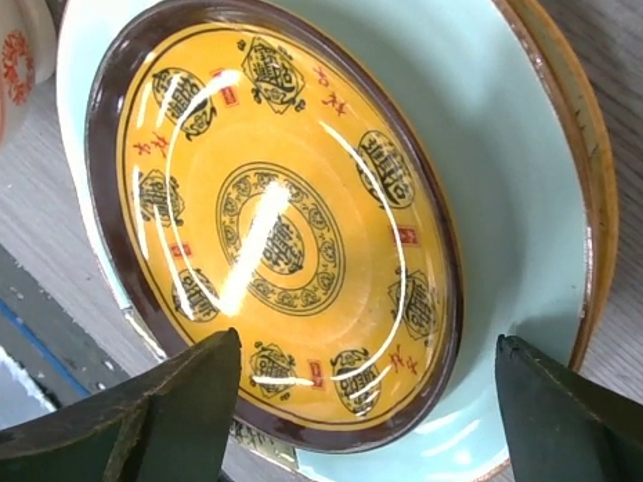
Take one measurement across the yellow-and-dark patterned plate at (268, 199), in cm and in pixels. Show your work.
True span ≈ 14.5 cm
Edge pixels: (170, 0), (380, 443)
Span in the image = √((380 - 170)² + (443 - 0)²) = 490 px
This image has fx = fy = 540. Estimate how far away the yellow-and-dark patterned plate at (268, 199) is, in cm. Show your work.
Depth = focal length · true span / span in the image = 540 · 14.5 / 490 = 16.0 cm
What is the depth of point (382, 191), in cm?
14.5
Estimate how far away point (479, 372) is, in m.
0.158
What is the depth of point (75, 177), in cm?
20.8
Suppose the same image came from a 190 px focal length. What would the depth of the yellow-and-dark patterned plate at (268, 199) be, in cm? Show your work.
Depth = focal length · true span / span in the image = 190 · 14.5 / 490 = 5.6 cm
